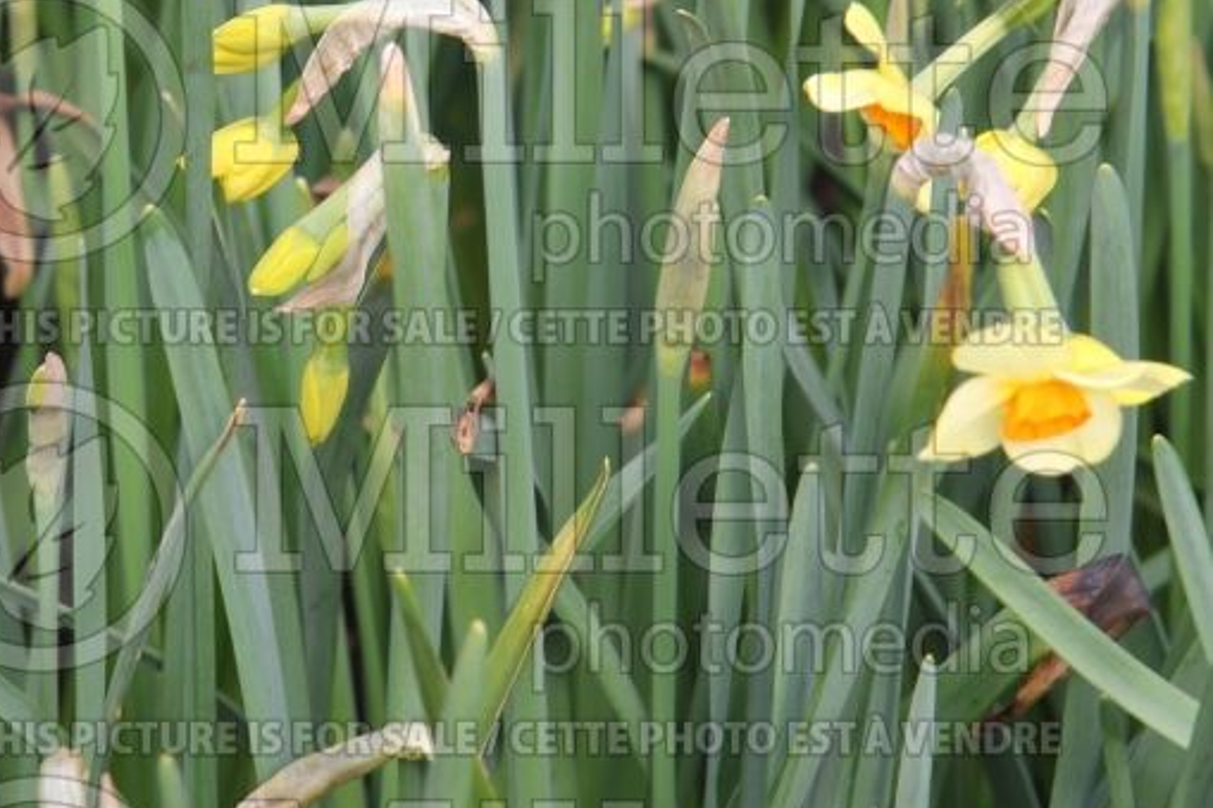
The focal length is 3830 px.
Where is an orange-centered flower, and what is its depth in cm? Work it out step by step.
Pixel: (1042, 396)
Opposite edges: (940, 411), (1185, 380)
Size in pixels = sqrt((1185 - 940)**2 + (411 - 380)**2) = 247 px
Real size ~ 3.9 cm
Distance from the camera = focal length * real size / size in pixels = 3830 * 3.9 / 247 = 60.5 cm
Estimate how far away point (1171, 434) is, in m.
0.764
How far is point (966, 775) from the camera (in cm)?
69.8
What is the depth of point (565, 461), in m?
0.688
